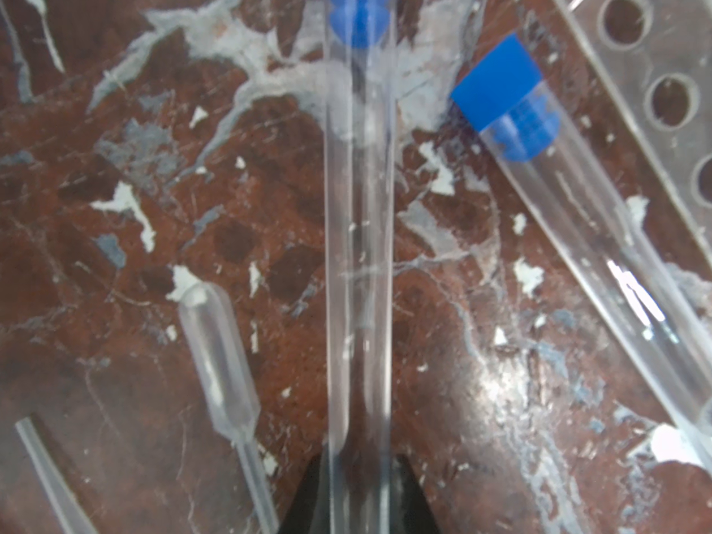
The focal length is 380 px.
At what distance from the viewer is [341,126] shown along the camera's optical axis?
8.8 centimetres

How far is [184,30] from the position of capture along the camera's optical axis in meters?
0.086

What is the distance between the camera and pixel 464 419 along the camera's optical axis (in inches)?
3.77

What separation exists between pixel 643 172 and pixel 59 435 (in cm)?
15.6

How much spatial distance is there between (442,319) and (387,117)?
0.047 metres

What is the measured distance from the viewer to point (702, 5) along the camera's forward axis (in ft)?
0.266

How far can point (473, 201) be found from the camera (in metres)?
0.089

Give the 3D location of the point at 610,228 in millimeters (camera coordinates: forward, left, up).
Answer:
(89, -60, 8)

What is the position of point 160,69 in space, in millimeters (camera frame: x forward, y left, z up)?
(87, 45, 42)

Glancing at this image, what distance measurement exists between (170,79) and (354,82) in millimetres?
43

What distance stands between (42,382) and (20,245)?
33 millimetres

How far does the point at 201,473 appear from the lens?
99 mm

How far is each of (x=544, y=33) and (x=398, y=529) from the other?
0.101m

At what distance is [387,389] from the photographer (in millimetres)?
95

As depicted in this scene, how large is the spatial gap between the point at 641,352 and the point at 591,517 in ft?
0.139

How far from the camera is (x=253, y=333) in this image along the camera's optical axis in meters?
0.095

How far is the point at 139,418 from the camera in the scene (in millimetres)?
98

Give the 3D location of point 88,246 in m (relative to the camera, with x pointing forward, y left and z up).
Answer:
(0.093, 0.065, 0.005)
